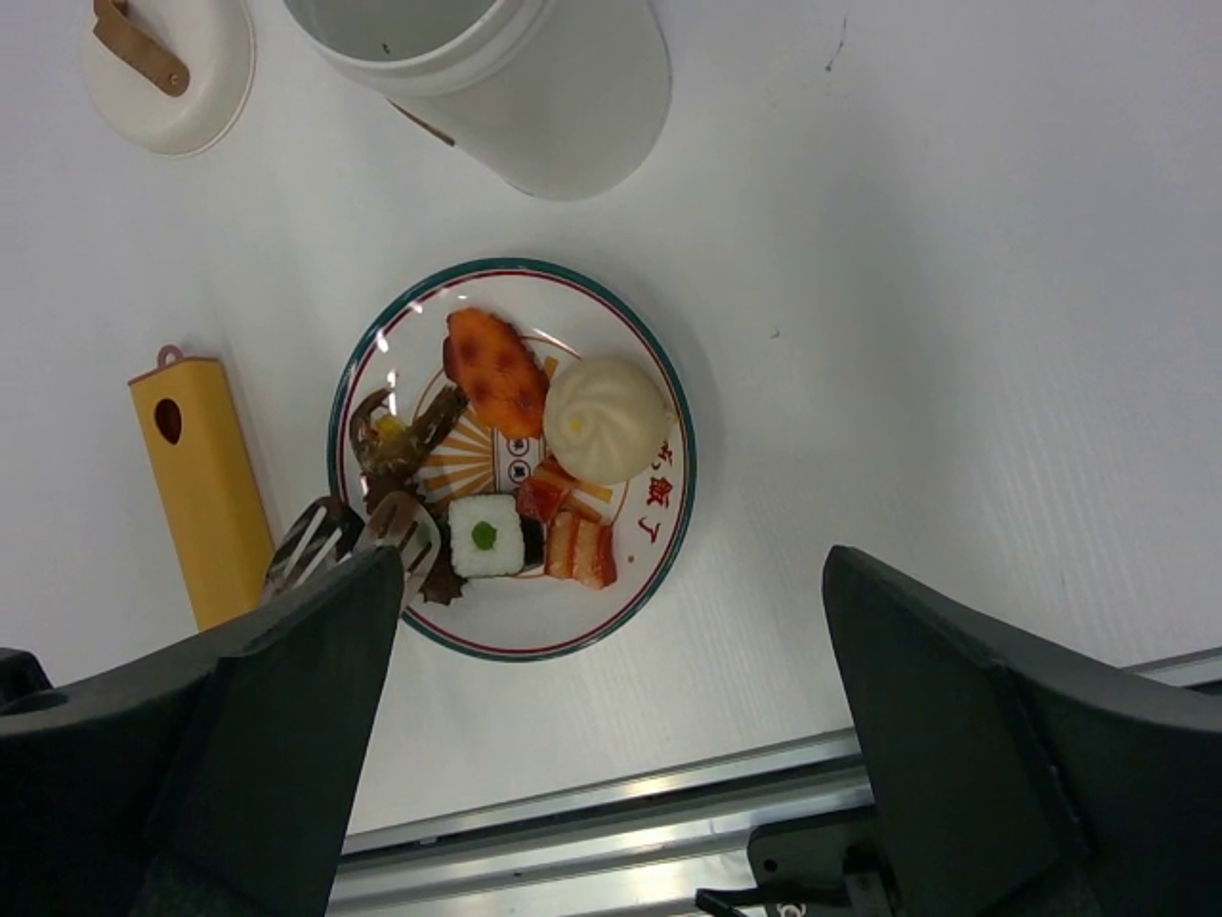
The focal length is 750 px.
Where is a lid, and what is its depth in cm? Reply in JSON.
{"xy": [167, 65], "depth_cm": 40.7}
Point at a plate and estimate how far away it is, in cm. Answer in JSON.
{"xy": [531, 616], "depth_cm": 38.0}
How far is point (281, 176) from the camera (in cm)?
42.4
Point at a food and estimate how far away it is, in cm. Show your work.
Position in the image: (604, 415)
Endpoints: (576, 364), (633, 477)
Span in pixels = sqrt((633 - 576)^2 + (477 - 364)^2) = 127 px
Real span: about 5.7 cm
Distance from the camera = focal length * real span / span in pixels = 750 * 5.7 / 127 = 33.7 cm
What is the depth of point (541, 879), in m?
0.405
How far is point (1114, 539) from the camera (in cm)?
31.5
